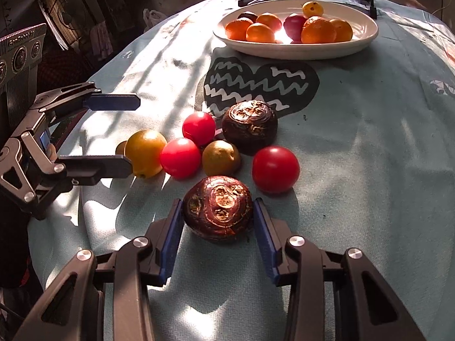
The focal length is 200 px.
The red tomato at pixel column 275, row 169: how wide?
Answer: 3.0 cm
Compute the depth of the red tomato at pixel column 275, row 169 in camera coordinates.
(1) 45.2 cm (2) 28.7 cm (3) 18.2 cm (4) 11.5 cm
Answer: (4)
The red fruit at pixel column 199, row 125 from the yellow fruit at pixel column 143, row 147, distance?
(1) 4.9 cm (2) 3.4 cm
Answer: (1)
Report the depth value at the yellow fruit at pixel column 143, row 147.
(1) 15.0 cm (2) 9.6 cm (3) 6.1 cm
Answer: (1)
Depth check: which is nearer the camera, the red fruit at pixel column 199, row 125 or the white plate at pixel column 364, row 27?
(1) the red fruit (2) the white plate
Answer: (1)
